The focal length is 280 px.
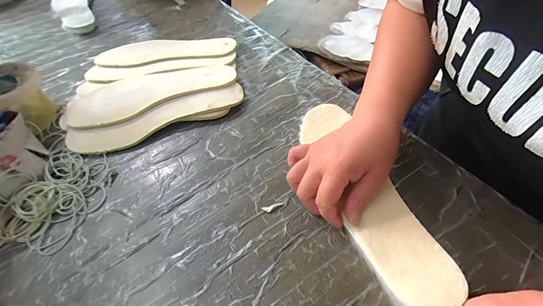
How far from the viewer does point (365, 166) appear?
272 millimetres

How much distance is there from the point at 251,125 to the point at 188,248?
0.613 feet

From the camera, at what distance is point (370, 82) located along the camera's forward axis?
335 millimetres

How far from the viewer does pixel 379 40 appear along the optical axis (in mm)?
357

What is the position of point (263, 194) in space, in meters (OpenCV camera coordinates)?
(-0.010, 0.051, 0.338)

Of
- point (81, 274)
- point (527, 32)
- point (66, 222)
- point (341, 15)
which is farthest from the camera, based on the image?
point (341, 15)

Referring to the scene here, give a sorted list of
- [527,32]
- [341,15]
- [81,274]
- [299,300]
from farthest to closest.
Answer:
[341,15] → [81,274] → [299,300] → [527,32]

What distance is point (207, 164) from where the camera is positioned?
37.2 cm

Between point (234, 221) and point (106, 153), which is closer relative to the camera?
point (234, 221)

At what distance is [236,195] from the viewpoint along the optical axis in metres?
0.34

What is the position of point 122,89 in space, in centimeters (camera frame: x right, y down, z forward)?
(-23.7, -10.1, 44.0)

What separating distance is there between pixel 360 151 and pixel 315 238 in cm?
10.7

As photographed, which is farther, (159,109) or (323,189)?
(159,109)

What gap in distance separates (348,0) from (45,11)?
863 mm

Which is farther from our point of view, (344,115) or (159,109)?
(159,109)

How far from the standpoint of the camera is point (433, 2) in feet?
0.90

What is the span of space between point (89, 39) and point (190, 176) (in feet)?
1.38

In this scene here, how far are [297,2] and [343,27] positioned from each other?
0.26 metres

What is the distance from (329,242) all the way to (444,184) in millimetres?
154

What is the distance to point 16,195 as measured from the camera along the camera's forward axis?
0.33 metres

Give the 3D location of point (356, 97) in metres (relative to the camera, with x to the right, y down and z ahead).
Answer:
(0.127, -0.083, 0.416)

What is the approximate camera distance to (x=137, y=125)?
40.0 centimetres

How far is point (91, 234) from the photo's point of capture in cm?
32.2
